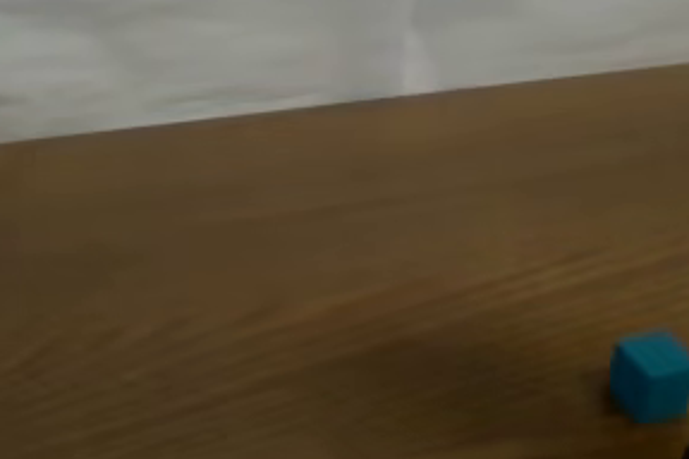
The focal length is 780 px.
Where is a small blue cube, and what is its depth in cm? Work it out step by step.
Location: (651, 376)
Opposite edges: (654, 331), (654, 421)
Apparent size = 421 - 331 = 90 px
True size ≈ 4.0 cm
Depth = focal length × true size / apparent size = 780 × 4.0 / 90 = 34.7 cm
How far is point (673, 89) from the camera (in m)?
0.671
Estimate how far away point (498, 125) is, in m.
0.617
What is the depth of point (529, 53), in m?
0.688
